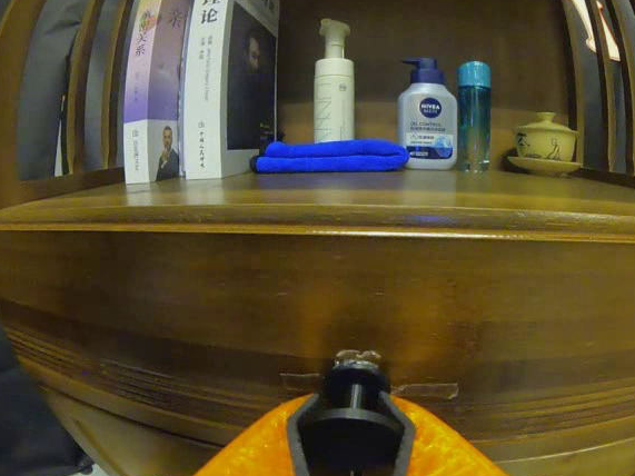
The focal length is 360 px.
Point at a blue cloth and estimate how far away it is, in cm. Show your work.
Pixel: (356, 155)
Opposite edges: (257, 157), (407, 155)
Span in pixels = sqrt((407 - 257)^2 + (157 - 155)^2) = 150 px
True span ≈ 14.4 cm
Depth = focal length * true span / span in pixels = 360 * 14.4 / 150 = 34.6 cm
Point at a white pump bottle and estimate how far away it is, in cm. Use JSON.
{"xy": [331, 68], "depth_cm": 36.0}
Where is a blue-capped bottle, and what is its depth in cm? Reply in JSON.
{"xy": [425, 101], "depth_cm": 36.5}
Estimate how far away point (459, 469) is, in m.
0.087
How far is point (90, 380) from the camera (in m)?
0.170
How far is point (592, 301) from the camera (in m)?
0.127
